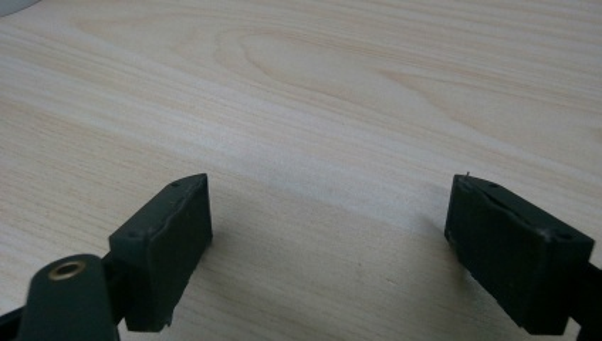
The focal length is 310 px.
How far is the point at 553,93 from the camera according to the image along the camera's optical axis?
13.3 centimetres

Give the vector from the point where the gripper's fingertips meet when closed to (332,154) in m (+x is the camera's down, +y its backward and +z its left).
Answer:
(-0.013, -0.007, -0.004)

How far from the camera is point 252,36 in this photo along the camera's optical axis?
0.506 ft

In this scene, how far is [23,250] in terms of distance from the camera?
102 millimetres

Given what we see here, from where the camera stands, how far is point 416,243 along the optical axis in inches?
3.99

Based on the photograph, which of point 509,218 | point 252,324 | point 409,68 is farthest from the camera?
point 409,68

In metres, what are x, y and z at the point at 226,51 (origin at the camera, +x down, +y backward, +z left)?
(-0.057, -0.148, 0.036)

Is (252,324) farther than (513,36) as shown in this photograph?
No

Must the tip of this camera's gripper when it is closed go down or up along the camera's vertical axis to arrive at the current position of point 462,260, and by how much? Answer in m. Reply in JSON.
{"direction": "down", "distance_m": 0.021}

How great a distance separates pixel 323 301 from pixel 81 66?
15.1 cm

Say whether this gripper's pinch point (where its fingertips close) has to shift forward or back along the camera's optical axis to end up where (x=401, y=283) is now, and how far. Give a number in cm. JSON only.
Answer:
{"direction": "back", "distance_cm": 1.7}

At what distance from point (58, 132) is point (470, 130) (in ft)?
0.55

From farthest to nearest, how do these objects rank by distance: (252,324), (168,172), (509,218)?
(168,172) → (252,324) → (509,218)

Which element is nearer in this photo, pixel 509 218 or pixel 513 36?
pixel 509 218

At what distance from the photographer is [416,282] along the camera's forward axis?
9.5 centimetres

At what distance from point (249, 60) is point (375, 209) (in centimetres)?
9.1

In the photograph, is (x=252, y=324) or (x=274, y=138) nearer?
(x=252, y=324)

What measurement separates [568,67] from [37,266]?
226mm

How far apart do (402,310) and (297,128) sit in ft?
0.24

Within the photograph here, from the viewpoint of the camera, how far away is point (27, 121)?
129 millimetres

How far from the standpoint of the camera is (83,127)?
5.01 inches

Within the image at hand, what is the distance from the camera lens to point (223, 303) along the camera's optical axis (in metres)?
0.09

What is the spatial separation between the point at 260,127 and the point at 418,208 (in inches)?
2.66

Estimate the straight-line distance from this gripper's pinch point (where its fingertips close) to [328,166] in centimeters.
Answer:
0.9

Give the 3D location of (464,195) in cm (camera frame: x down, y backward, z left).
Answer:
(0.7, -8.2, -4.4)

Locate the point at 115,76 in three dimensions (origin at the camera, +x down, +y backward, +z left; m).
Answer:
(-0.043, -0.141, 0.085)

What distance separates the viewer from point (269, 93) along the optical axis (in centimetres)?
13.5
